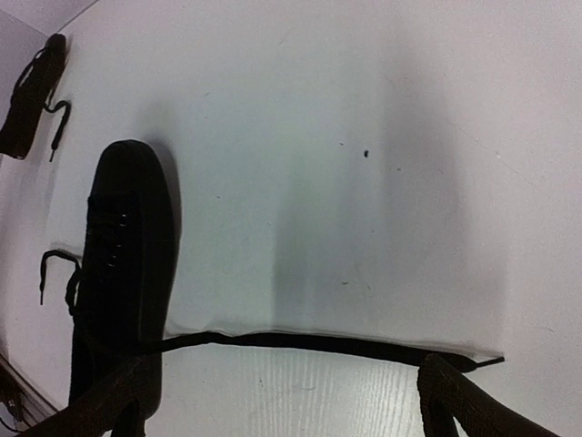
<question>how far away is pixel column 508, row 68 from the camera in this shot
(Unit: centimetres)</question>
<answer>16.3 centimetres</answer>
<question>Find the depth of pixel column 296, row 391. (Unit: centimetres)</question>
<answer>18.7 centimetres</answer>
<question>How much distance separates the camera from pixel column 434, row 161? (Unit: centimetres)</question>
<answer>17.7 centimetres</answer>
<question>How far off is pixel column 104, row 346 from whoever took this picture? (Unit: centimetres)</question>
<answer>19.2 centimetres</answer>
